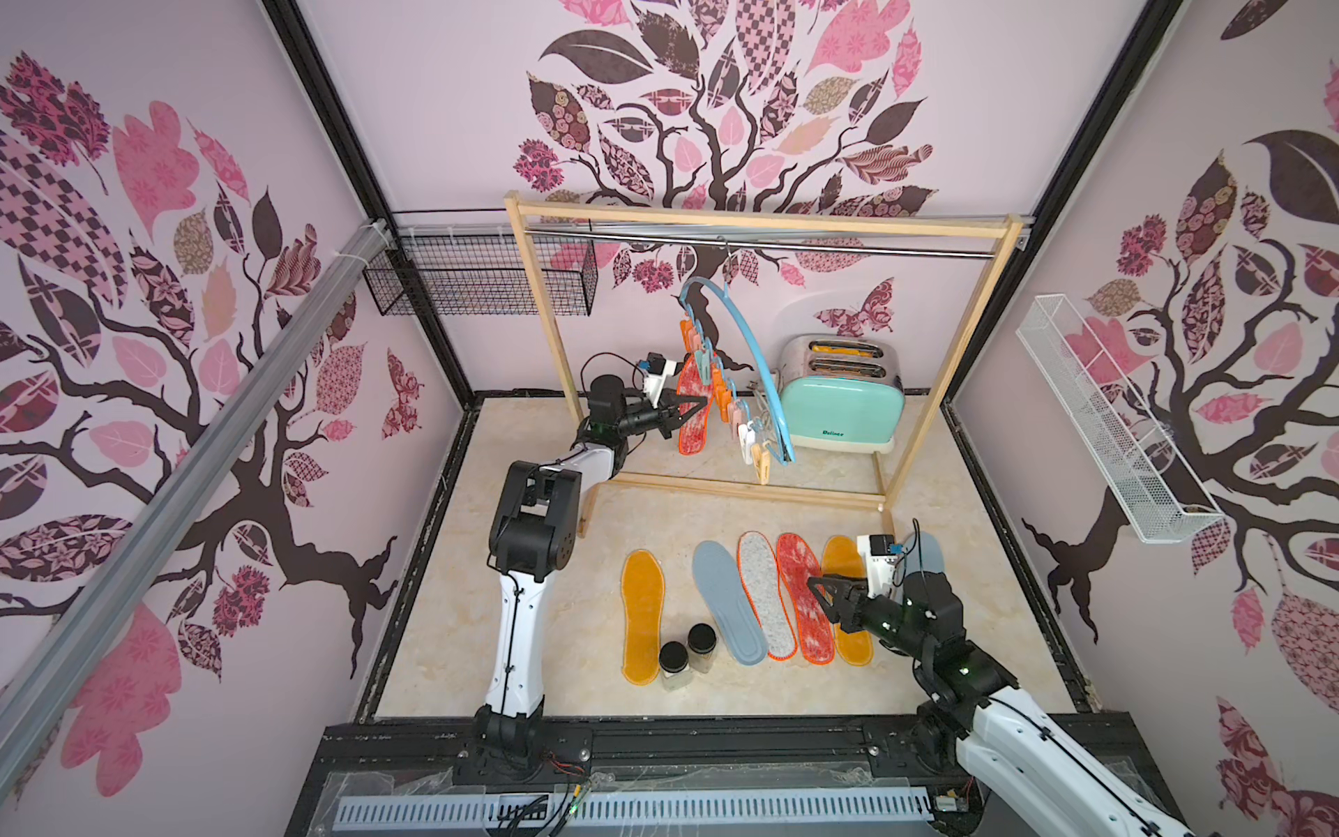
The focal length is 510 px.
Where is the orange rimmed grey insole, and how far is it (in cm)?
(756, 556), 95.6 cm
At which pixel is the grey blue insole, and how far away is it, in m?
(714, 564), 0.954 m
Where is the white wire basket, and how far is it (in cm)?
(1079, 378), 86.9 cm
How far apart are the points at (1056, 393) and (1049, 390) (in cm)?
1.1
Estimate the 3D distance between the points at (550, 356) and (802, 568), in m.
0.587
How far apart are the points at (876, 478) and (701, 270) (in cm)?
56.7
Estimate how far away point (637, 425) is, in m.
0.908
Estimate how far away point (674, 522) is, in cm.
101.4
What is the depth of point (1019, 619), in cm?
88.7
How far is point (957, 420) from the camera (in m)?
1.251
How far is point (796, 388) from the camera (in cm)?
102.7
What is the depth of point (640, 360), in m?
0.880
